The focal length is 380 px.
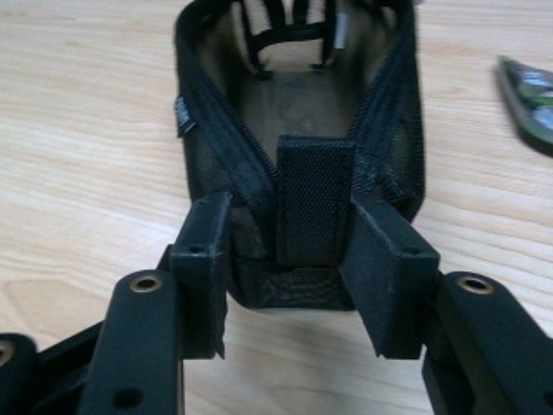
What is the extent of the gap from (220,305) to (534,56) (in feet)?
1.06

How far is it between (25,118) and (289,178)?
10.03 inches

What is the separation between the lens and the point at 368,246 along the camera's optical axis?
82 millimetres

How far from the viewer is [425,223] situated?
18.2cm

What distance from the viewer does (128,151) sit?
226 millimetres

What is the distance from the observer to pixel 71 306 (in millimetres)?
154

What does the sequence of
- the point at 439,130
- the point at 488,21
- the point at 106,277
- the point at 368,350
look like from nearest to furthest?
the point at 368,350 < the point at 106,277 < the point at 439,130 < the point at 488,21

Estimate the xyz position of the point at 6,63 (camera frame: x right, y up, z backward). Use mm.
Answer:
(-244, 131, -320)

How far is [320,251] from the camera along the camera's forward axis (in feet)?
0.31

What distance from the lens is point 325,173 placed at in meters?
0.09

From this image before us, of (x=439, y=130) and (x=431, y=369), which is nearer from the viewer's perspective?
(x=431, y=369)

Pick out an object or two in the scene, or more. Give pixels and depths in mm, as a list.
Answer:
- pouch [299,111]: 248 mm

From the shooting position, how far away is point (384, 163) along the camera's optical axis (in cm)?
10.0

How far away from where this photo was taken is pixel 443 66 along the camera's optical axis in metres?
0.28

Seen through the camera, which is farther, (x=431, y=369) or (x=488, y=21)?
(x=488, y=21)

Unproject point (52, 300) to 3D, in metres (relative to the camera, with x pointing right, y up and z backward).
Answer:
(-0.098, -0.040, -0.157)

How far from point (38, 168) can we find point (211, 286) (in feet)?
0.66

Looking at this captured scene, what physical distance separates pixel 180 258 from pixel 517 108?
0.773 ft
